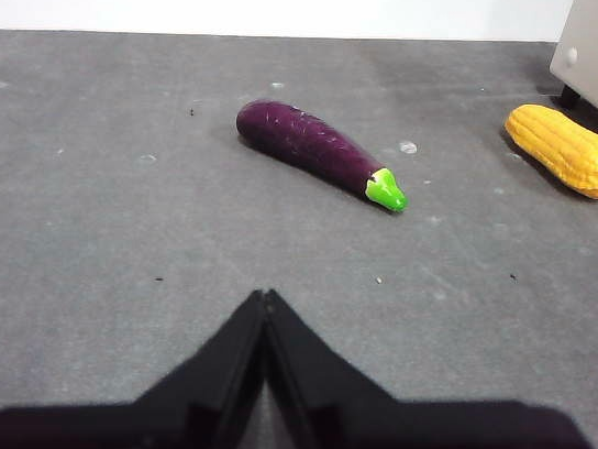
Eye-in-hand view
1. I need to line up with the eggplant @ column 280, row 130. How far sideways, in centimetres?
1.3 cm to the right.
2. How far in the gripper's pointing direction does the eggplant lie beyond the fingertips, in centimetres?
29.7 cm.
